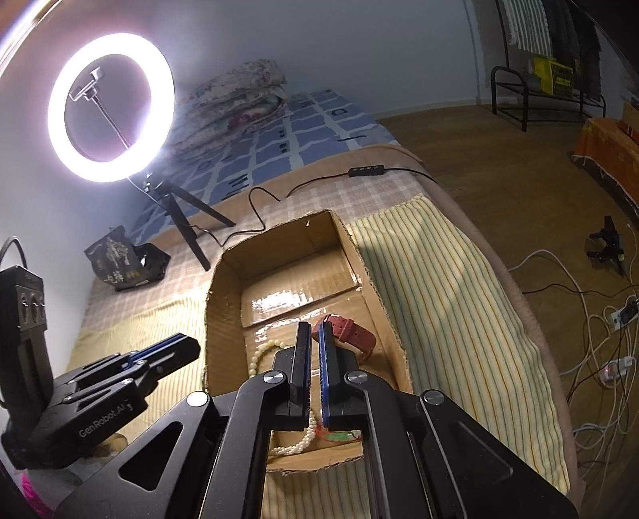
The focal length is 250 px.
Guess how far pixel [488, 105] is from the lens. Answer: 120.8 cm, roughly.
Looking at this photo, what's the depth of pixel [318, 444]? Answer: About 18.7 cm from the camera.
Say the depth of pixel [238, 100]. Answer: 84.2 cm.
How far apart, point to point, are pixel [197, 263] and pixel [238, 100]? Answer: Roughly 81.1 cm in a straight line.
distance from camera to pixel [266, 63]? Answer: Estimated at 78.8 cm.
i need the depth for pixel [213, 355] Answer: 23.0 cm.
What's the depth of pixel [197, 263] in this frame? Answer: That's 44.0 cm.
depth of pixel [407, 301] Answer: It's roughly 25.2 cm from the lens.
